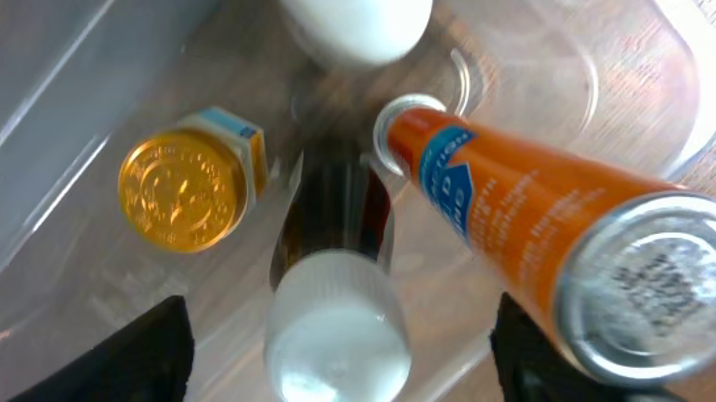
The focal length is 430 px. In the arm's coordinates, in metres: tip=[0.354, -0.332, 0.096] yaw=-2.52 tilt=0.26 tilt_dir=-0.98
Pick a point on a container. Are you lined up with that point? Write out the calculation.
Container: pixel (111, 32)
Going straight down, the gripper lands at: (342, 317)
Offset right in the image ≈ -0.098 m
Offset up in the image ≈ 0.071 m
Image right, in the arm's axes = (cos(yaw), sin(yaw)) = (cos(-2.52), sin(-2.52)) = (-0.813, -0.582)
Image up, in the arm's axes = (-sin(yaw), cos(yaw)) = (0.582, -0.813)
Move = offset right * image right + offset up * image up = -0.098 * (-0.813, -0.582) + 0.071 * (0.582, -0.813) = (0.121, -0.001) m
New position = tip + move = (0.354, -0.332) + (0.121, -0.001) = (0.475, -0.333) m
Distance to move = sqrt(0.121^2 + (-0.001)^2) = 0.121 m
Lined up (within 0.02 m)? 0.121 >= 0.02, so no
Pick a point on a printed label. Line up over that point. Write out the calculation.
Printed label: pixel (446, 180)
Going straight down, the gripper lands at: (342, 317)
Offset right in the image ≈ 0.023 m
Offset up in the image ≈ 0.029 m
Image right, in the arm's axes = (cos(yaw), sin(yaw)) = (cos(-2.52), sin(-2.52)) = (-0.813, -0.582)
Image up, in the arm's axes = (-sin(yaw), cos(yaw)) = (0.582, -0.813)
Move = offset right * image right + offset up * image up = 0.023 * (-0.813, -0.582) + 0.029 * (0.582, -0.813) = (-0.002, -0.037) m
New position = tip + move = (0.354, -0.332) + (-0.002, -0.037) = (0.352, -0.369) m
Distance to move = sqrt((-0.002)^2 + (-0.037)^2) = 0.037 m
Lined up to begin with (within 0.02 m)? 0.037 >= 0.02, so no
